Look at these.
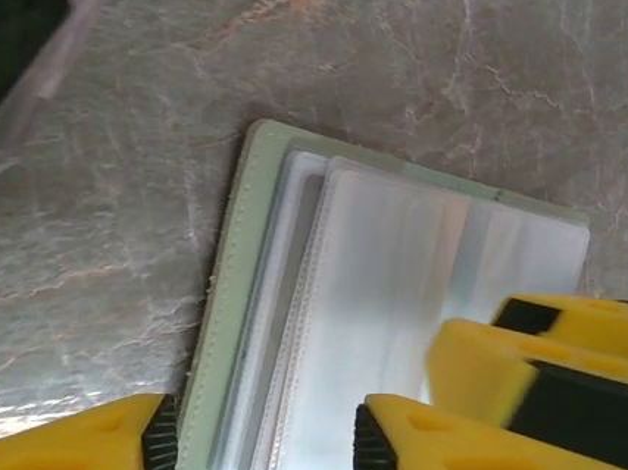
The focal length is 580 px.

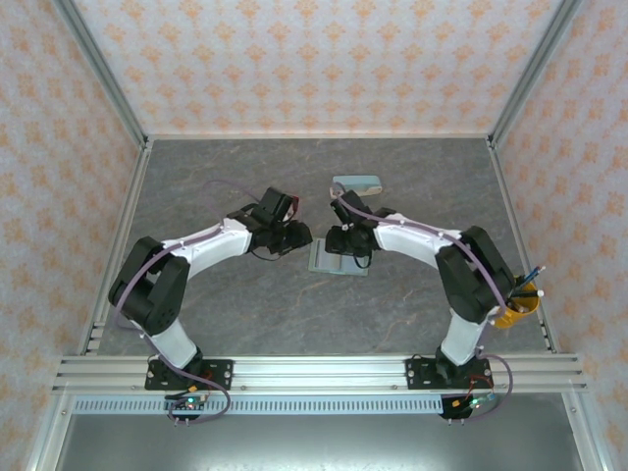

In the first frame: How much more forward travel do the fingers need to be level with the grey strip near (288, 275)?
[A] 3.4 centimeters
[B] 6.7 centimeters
[B]
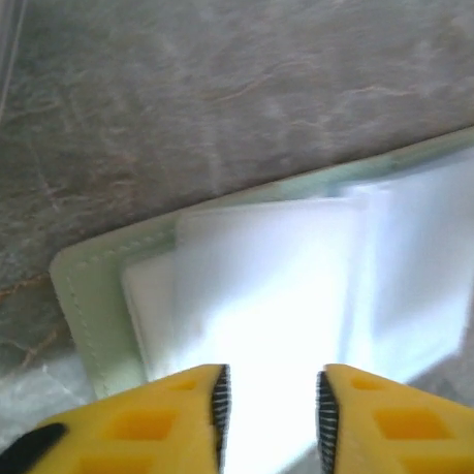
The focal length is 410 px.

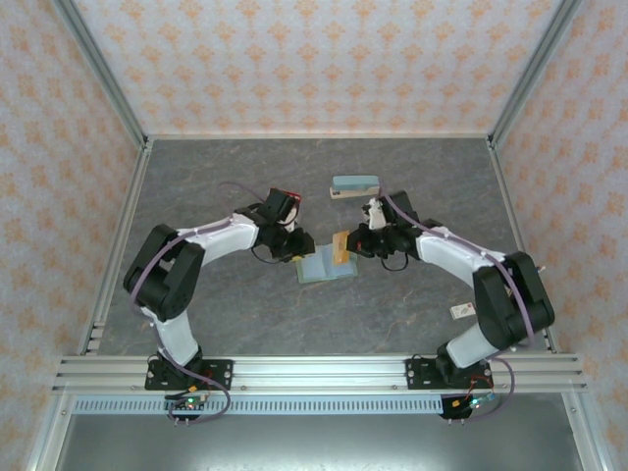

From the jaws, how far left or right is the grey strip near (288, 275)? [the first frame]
right: 0.6 centimeters
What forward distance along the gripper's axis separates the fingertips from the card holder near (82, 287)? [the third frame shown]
0.9 centimeters
